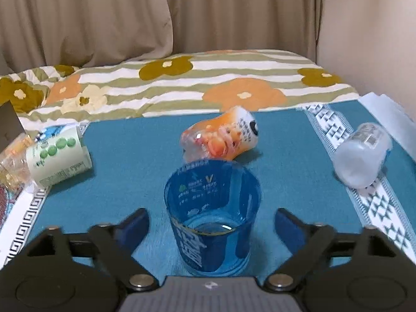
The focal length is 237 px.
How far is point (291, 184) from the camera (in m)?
0.26
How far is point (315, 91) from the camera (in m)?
0.80
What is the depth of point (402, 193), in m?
0.23
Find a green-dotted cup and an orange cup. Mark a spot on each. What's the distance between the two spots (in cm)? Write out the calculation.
Green-dotted cup: at (58, 160), depth ~ 25.5 cm
Orange cup: at (222, 139), depth ~ 25.2 cm
Difference in the image plane ~ 20.7 cm
Depth difference = 25.5 - 25.2 = 0.3 cm
Total distance = sqrt(difference in the image plane**2 + depth difference**2) = sqrt(20.7**2 + 0.3**2) = 20.7 cm
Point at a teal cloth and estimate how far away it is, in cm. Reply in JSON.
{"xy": [131, 151], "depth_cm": 33.3}
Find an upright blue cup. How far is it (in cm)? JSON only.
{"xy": [213, 217], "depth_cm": 20.3}
